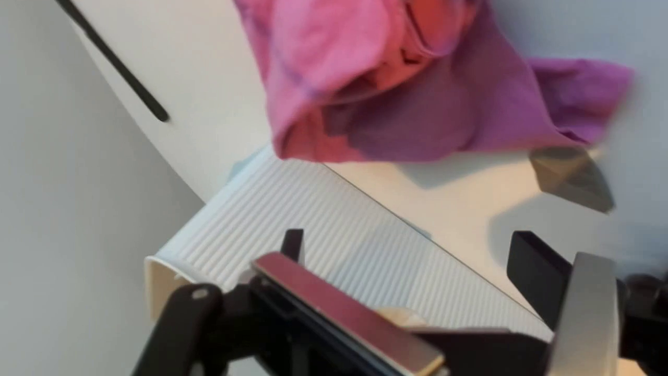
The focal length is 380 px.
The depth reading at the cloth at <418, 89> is 181 millimeters.
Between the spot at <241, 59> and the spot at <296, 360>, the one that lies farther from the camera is the spot at <241, 59>.
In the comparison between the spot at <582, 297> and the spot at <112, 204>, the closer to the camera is the spot at <582, 297>.
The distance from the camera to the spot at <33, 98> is 500 millimeters.
